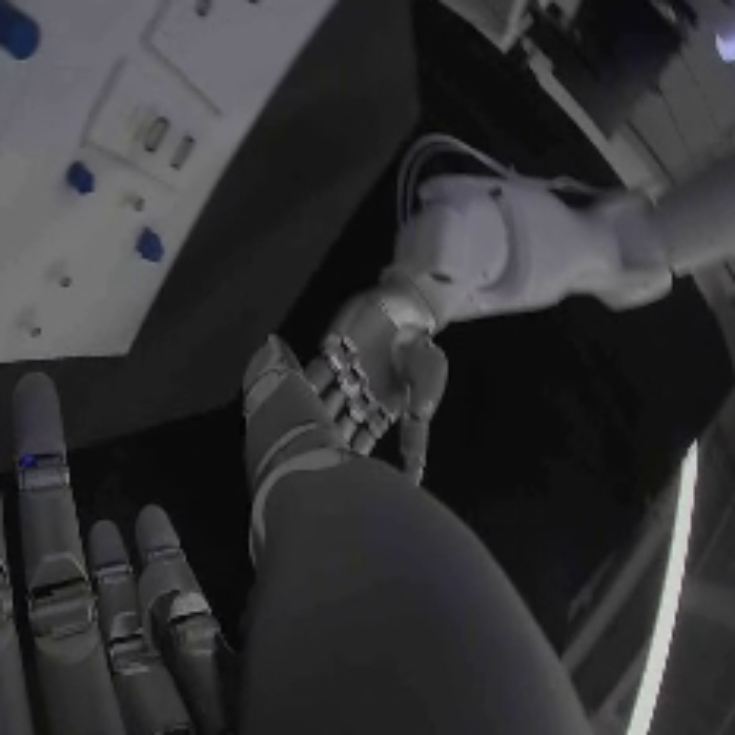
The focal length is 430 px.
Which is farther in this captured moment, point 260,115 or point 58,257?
point 260,115

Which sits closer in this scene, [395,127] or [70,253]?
[70,253]

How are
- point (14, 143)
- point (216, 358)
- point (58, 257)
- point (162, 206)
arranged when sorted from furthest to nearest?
point (216, 358) → point (162, 206) → point (58, 257) → point (14, 143)

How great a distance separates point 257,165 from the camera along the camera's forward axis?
45.1 cm

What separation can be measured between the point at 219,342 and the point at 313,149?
27.2 centimetres

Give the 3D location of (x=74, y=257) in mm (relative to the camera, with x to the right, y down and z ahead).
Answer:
(-226, -83, 286)

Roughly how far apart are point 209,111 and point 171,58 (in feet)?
0.248

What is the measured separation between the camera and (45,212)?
239 millimetres

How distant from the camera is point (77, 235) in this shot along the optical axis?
0.278 meters

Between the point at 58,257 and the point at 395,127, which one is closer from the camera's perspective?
the point at 58,257

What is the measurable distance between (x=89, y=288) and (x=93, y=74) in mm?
159

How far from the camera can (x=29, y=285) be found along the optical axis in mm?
255

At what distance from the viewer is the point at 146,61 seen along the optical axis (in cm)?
25.0

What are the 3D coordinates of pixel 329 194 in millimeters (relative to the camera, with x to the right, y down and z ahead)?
(-53, -220, 661)

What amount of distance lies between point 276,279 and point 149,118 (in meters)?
0.411

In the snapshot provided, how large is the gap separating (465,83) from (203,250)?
144.2cm

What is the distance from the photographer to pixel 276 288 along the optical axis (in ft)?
2.320

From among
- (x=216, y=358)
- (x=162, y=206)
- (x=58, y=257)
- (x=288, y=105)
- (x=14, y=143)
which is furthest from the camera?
(x=216, y=358)

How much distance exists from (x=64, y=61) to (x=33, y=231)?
100 mm

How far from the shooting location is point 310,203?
24.57 inches

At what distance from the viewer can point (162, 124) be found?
289mm

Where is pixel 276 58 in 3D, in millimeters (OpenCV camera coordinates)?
(-73, -234, 363)

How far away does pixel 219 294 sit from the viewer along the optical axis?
54.9 cm
